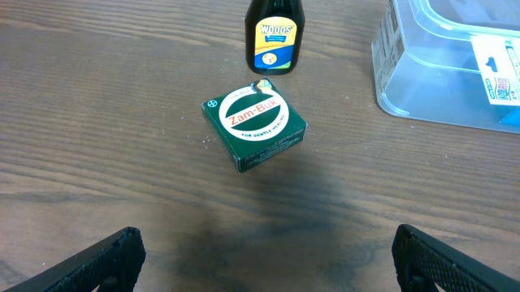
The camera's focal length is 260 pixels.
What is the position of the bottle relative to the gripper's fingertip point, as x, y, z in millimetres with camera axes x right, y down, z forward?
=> [12, -141, 124]
